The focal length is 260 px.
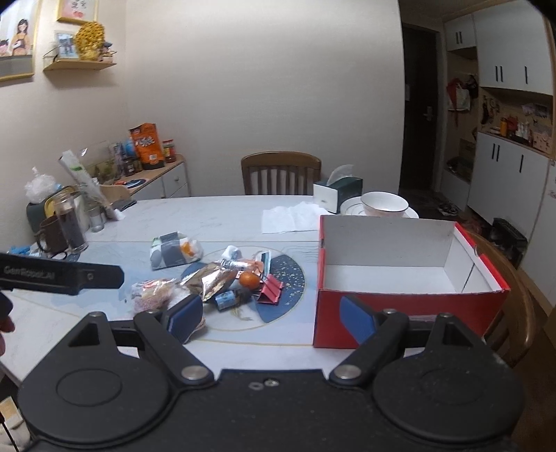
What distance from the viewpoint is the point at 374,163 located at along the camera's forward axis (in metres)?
1.375

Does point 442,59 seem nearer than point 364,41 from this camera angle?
No

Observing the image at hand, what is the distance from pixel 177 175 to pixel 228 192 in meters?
0.331

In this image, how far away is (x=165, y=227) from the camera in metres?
0.704

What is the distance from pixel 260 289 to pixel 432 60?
3370 millimetres

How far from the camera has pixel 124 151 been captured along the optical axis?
50.37 inches

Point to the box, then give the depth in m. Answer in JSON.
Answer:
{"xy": [407, 275], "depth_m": 0.456}

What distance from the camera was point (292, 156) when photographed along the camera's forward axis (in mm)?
1348

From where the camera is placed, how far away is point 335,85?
1182 mm

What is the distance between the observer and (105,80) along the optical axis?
1.023m

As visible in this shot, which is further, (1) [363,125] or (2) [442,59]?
(2) [442,59]

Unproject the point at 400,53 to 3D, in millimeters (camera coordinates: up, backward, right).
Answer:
(1012, -1026, 705)

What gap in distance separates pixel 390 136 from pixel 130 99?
1.585 meters

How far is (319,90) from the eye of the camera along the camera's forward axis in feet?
3.963

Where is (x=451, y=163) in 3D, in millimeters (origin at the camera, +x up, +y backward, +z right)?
(862, -2411, 2095)

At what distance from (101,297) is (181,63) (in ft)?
4.393

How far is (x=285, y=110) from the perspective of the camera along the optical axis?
1.283 meters

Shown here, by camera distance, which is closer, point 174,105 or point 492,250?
point 492,250
